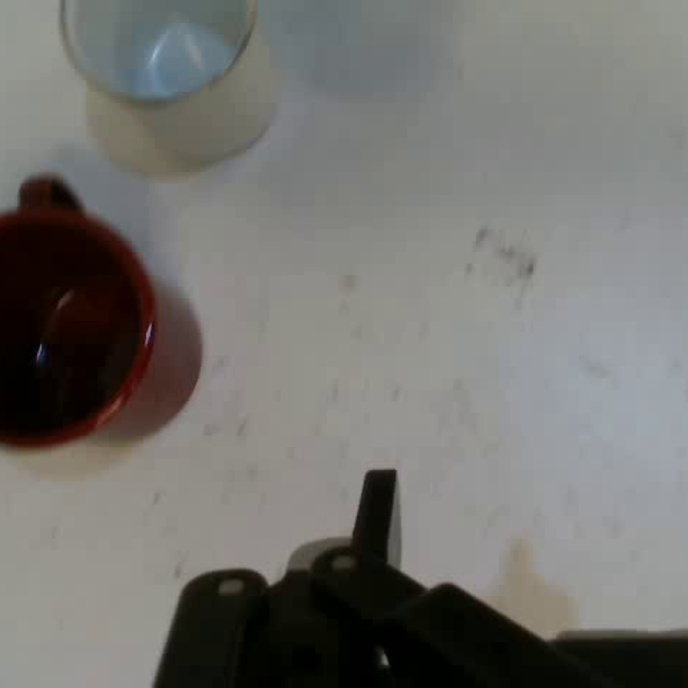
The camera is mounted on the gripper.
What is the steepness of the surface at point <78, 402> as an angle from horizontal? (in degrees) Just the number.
7
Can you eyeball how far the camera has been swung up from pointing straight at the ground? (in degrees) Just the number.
12
